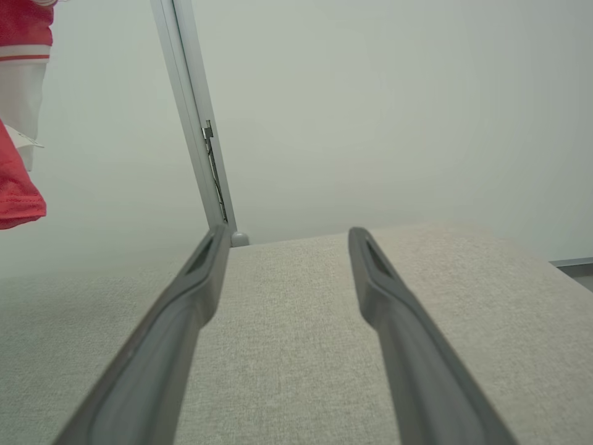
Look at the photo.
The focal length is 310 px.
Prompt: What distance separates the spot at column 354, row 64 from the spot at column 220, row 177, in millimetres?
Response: In the real scene, the spot at column 354, row 64 and the spot at column 220, row 177 are separated by 349 millimetres, point to point.

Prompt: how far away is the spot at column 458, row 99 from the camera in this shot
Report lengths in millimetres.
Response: Seen from the camera, the spot at column 458, row 99 lies at a depth of 595 millimetres.

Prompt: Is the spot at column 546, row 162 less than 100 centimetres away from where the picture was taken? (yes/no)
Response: Yes.

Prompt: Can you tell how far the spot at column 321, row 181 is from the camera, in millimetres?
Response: In this image, the depth of the spot at column 321, row 181 is roughly 662 millimetres.

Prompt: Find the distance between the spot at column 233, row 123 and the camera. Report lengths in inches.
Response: The range from the camera to the spot at column 233, row 123 is 23.5 inches.

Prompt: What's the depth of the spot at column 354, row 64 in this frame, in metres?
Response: The camera is separated from the spot at column 354, row 64 by 0.559 metres.

